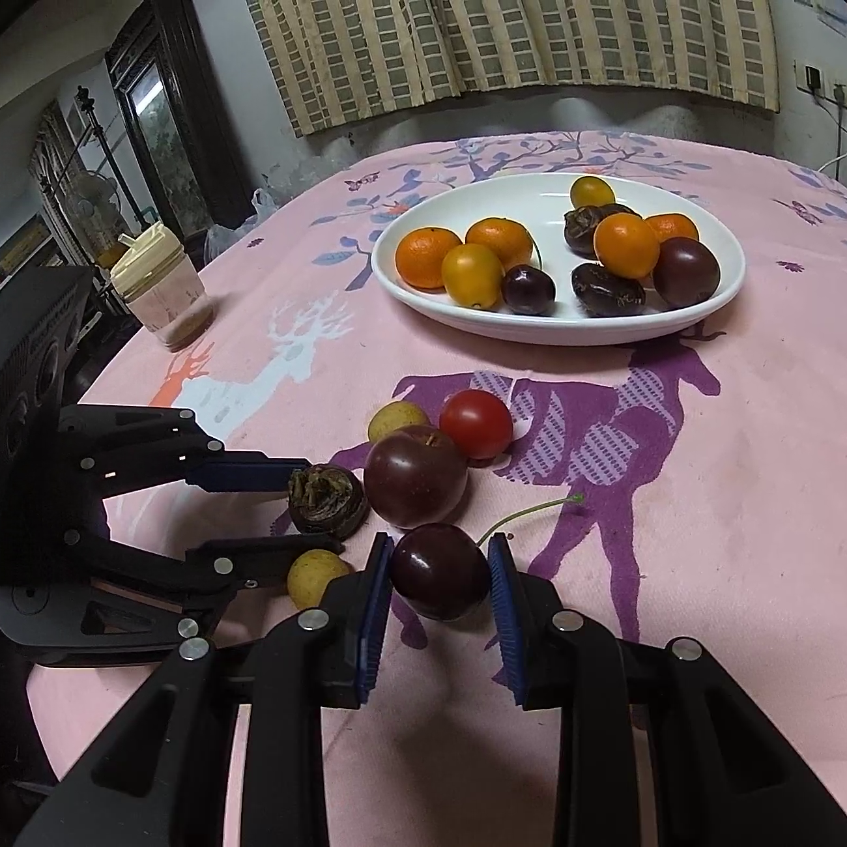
1. Let me know whether the dark cherry at (437, 569) exceeds 0.07 m in width.
no
2. Which of these is closer to the viewer: the orange at (625, 242) or the white plate?
the orange
3. Checking: how far is the dark cherry at (437, 569) from my camera right now?
0.107 m
